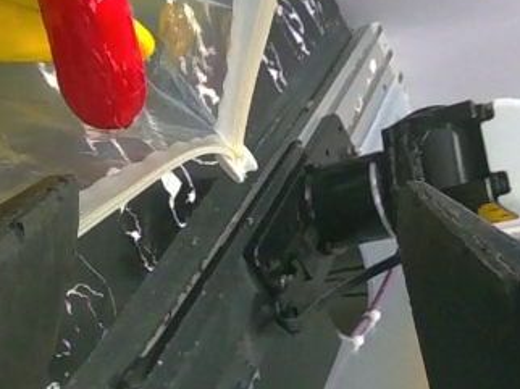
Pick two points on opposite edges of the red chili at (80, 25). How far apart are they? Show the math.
Actual span ~ 2.9 cm
Endpoints: (47, 35), (131, 12)
Span in pixels = sqrt((131 - 47)**2 + (35 - 12)**2) = 87 px
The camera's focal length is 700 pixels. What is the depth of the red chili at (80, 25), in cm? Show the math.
Depth = focal length * actual span / span in pixels = 700 * 2.9 / 87 = 23.3 cm
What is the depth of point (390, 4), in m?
0.737
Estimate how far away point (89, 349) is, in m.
0.320
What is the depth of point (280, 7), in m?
0.579
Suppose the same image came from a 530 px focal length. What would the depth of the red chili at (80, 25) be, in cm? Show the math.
Depth = focal length * actual span / span in pixels = 530 * 2.9 / 87 = 17.7 cm
